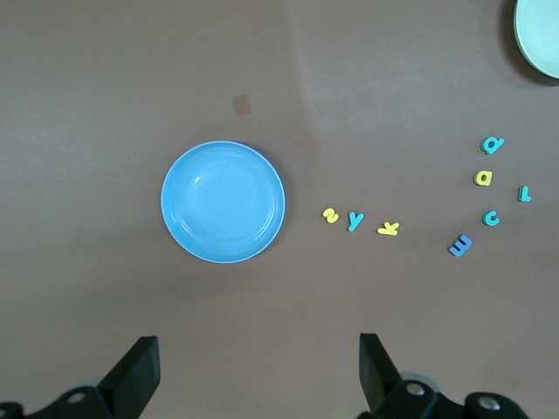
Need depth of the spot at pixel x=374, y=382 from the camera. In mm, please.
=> Roughly 124 millimetres.
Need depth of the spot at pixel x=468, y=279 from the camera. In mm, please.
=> Roughly 600 millimetres.
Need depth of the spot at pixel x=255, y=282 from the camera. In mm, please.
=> Roughly 593 millimetres.
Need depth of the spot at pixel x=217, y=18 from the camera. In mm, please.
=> Roughly 517 millimetres.
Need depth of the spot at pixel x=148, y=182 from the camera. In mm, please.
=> Roughly 559 millimetres.
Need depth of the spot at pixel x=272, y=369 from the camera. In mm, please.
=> Roughly 624 millimetres.
